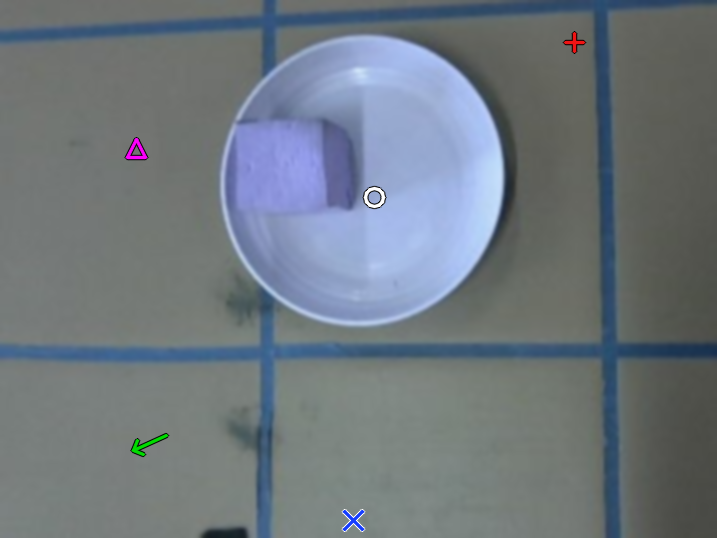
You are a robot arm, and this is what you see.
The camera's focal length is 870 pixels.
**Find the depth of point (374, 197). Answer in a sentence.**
The distance from the camera to point (374, 197) comes out to 61.7 cm.

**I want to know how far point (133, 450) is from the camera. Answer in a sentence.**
From the lens, point (133, 450) is about 65.4 cm away.

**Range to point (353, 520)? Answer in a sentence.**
In camera coordinates, point (353, 520) has a depth of 61.4 cm.

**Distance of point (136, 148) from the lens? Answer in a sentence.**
The distance between the lens and point (136, 148) is 66.4 cm.

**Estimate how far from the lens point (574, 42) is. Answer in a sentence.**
Seen from the camera, point (574, 42) lies at a depth of 59.0 cm.

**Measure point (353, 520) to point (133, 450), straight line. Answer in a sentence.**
Taking depth into account, point (353, 520) and point (133, 450) are 16.9 cm apart.

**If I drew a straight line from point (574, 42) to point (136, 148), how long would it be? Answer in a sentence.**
The vector from point (574, 42) to point (136, 148) has a length of 32.9 cm.

